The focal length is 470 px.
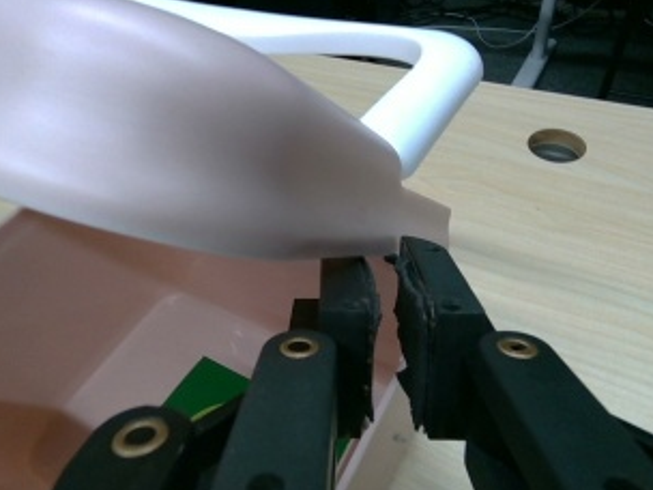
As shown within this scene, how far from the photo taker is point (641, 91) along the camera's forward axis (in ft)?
4.723

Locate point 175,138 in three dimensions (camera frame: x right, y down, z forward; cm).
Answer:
(-2.2, -1.5, 6.8)

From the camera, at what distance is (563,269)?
1.073ft

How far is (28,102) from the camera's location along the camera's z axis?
0.066 m

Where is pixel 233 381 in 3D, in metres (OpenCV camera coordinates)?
(-0.043, 0.063, 0.217)

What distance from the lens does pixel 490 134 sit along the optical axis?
17.09 inches

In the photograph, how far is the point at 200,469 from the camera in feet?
0.207

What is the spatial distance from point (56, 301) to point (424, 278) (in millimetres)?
259

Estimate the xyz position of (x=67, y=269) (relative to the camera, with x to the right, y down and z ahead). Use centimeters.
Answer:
(-15.1, 1.4, 27.6)

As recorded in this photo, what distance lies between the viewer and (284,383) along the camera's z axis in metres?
0.064

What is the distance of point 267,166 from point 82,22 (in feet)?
0.105

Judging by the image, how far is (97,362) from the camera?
31.9 centimetres

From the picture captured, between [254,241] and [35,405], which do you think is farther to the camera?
[35,405]

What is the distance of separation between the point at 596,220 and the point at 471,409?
33.4cm

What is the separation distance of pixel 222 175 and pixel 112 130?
1.6 centimetres

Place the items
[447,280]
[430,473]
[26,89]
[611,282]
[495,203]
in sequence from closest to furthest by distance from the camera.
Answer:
[26,89]
[447,280]
[430,473]
[611,282]
[495,203]

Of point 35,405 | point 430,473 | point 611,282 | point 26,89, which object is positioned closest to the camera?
point 26,89

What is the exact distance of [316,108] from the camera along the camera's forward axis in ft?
0.259

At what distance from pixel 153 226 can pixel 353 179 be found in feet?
0.124

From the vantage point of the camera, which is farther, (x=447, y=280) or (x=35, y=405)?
(x=35, y=405)

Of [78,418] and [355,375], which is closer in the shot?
[355,375]

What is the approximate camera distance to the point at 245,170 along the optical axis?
74 mm

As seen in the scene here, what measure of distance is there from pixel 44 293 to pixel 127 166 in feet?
0.794
